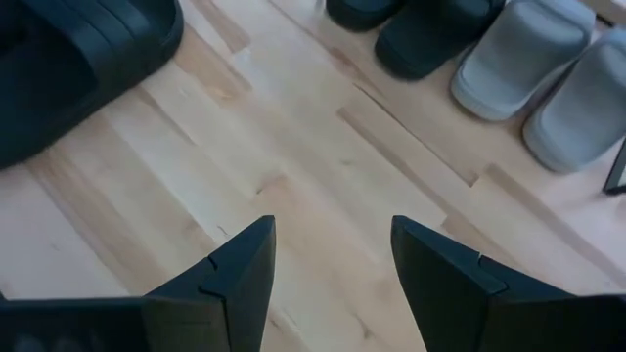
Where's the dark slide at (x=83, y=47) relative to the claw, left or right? left
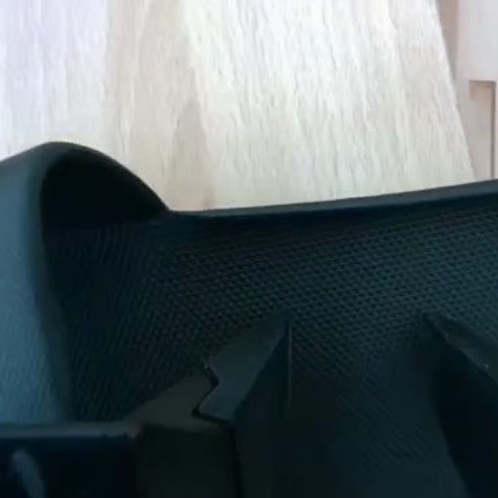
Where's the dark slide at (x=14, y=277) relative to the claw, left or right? left
